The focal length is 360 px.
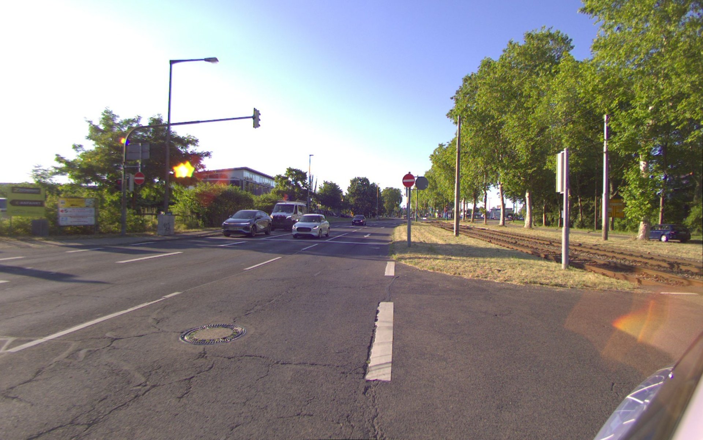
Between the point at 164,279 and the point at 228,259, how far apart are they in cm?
346

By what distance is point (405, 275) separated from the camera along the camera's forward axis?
8941 mm

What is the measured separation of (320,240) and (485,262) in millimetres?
10661

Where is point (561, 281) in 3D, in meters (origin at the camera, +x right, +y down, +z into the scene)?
(4.74, 1.40, 8.01)

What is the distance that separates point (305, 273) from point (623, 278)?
297 inches

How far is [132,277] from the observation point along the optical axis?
7.94 m

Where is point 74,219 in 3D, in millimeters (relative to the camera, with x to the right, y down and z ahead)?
(-13232, 150, 17656)

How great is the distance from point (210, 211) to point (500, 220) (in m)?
48.6

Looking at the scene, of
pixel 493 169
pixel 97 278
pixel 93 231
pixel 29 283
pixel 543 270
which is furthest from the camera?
pixel 493 169

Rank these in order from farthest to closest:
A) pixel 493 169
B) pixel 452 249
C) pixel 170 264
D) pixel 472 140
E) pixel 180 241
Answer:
1. pixel 493 169
2. pixel 472 140
3. pixel 180 241
4. pixel 452 249
5. pixel 170 264

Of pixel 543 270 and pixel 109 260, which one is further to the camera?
pixel 109 260

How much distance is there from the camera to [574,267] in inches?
410

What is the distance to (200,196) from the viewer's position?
29.8m

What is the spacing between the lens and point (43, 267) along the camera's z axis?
29.7 ft

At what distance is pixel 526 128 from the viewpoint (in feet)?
114

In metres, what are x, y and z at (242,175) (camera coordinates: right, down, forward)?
(-20.71, -7.70, 72.56)

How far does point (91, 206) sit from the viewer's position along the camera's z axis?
18.0 metres

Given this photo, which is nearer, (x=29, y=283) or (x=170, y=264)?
(x=29, y=283)

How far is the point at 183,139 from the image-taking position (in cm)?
2274

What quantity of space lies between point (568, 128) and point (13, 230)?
1469 inches

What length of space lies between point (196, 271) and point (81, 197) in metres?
12.9

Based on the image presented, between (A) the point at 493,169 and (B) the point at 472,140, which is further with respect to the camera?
(A) the point at 493,169

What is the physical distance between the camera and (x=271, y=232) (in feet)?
86.2
